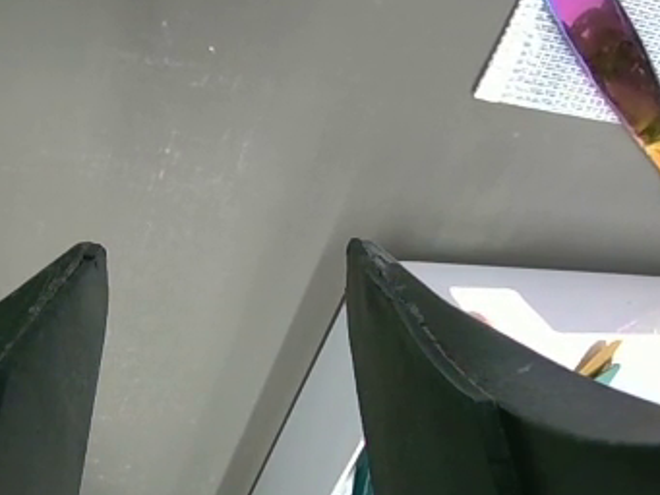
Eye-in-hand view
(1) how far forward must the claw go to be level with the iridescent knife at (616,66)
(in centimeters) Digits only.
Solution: 9.5
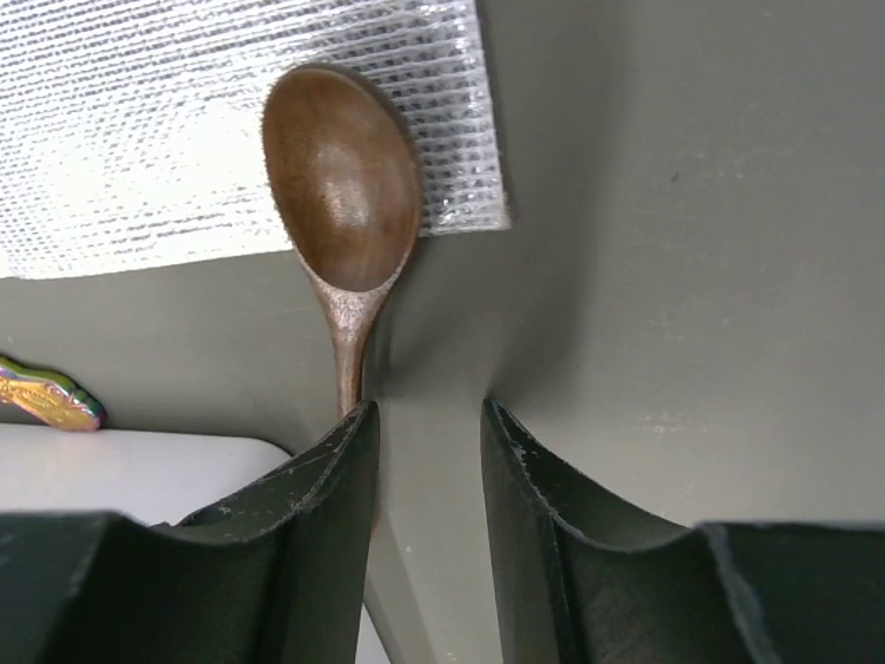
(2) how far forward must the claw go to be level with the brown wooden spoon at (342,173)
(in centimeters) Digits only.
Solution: 1.3
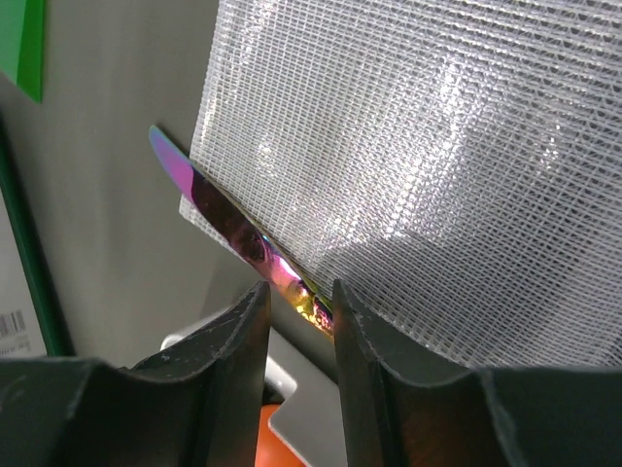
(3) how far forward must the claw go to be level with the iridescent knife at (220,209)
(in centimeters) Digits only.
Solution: 4.1
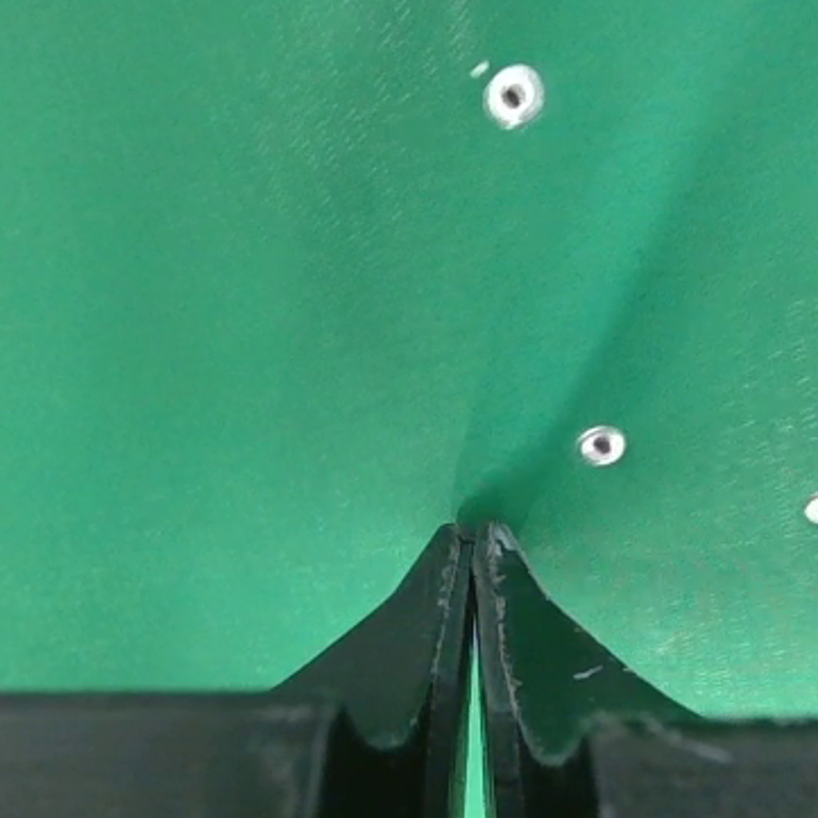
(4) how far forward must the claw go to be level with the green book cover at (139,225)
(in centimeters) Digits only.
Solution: 3.1
